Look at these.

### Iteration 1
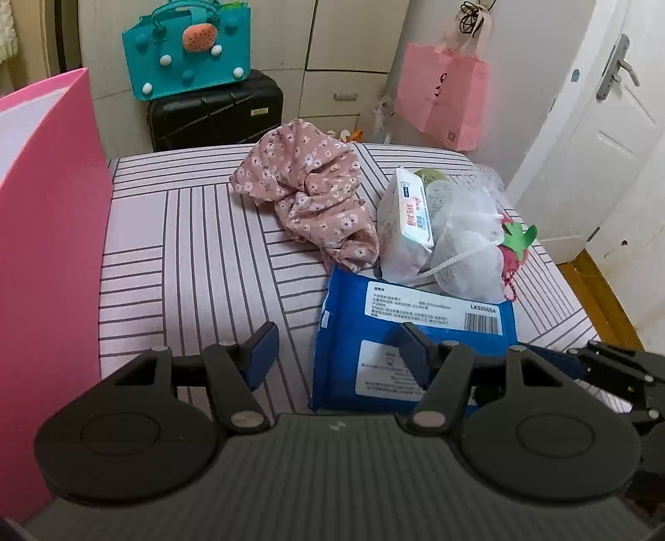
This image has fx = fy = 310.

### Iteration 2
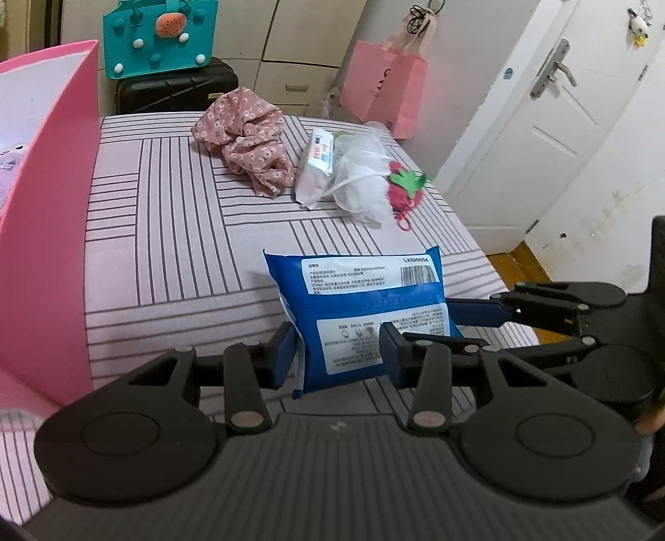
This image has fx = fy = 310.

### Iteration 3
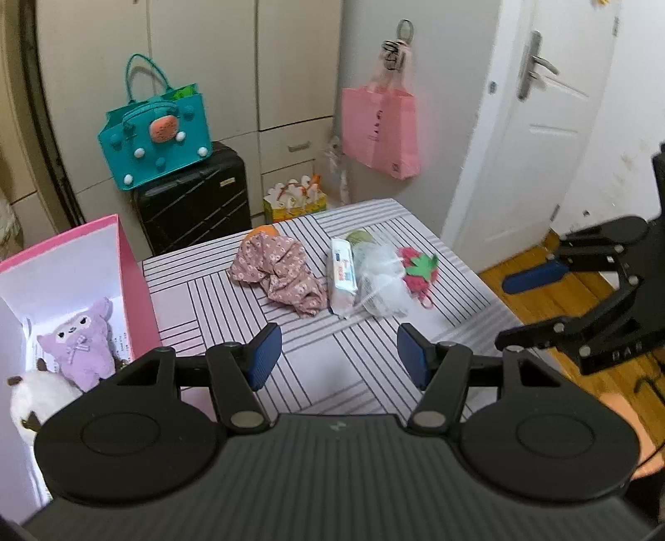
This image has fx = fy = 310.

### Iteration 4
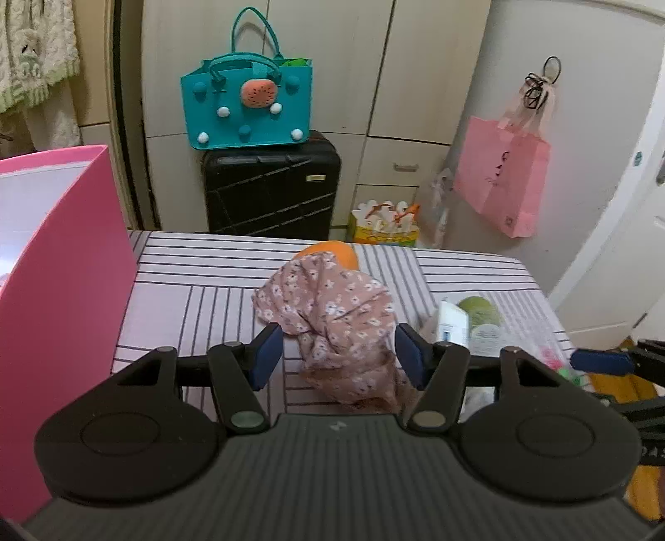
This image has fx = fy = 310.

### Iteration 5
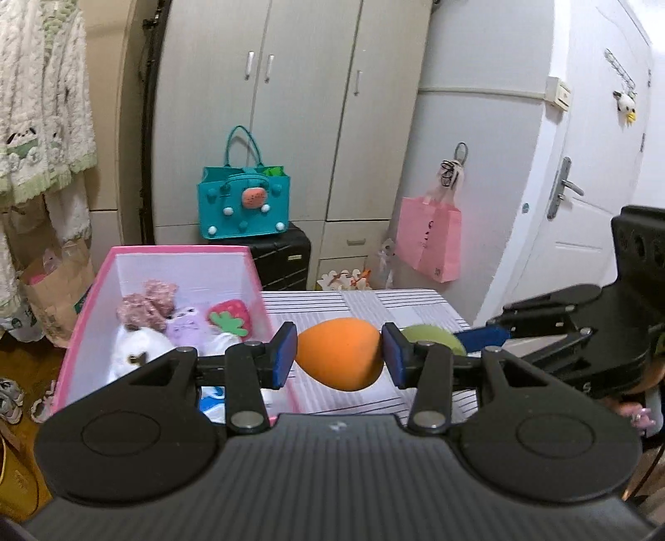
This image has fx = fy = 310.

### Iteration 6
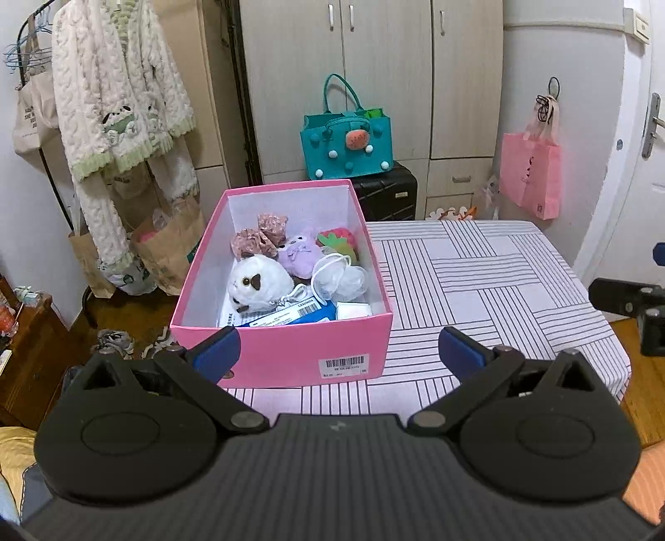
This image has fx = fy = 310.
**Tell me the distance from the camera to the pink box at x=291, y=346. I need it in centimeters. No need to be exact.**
27cm

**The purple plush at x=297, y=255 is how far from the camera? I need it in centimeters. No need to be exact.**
44cm

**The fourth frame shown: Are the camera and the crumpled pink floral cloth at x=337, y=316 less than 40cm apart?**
yes

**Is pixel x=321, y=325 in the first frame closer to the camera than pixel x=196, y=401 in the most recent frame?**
no

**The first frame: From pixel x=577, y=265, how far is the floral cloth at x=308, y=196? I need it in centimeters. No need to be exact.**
174cm

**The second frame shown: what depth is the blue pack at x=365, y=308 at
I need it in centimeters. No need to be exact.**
17cm

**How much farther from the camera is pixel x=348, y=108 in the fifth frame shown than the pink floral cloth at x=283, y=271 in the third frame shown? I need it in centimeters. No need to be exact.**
81cm

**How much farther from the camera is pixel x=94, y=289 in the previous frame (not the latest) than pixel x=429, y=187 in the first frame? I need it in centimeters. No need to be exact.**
6cm

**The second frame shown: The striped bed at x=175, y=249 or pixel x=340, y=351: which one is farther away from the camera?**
the striped bed at x=175, y=249

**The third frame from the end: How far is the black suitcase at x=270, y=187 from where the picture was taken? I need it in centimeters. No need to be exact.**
74cm

